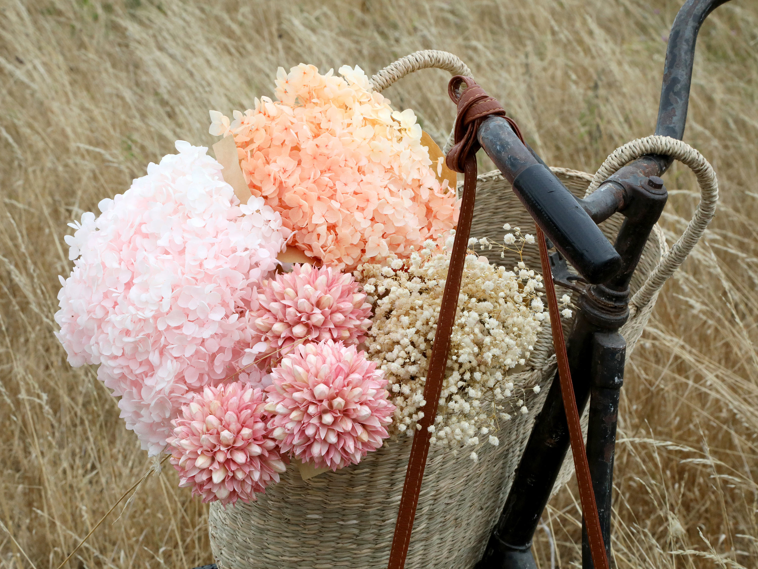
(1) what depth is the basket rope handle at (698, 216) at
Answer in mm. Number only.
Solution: 827
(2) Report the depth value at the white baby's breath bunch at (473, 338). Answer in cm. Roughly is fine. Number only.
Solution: 77
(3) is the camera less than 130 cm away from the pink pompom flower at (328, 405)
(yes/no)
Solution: yes
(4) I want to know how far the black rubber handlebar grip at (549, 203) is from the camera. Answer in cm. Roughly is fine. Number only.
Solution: 63
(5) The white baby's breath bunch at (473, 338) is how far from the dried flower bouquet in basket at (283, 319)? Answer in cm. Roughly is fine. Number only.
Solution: 16
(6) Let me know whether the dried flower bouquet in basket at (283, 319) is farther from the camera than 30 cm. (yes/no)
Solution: yes
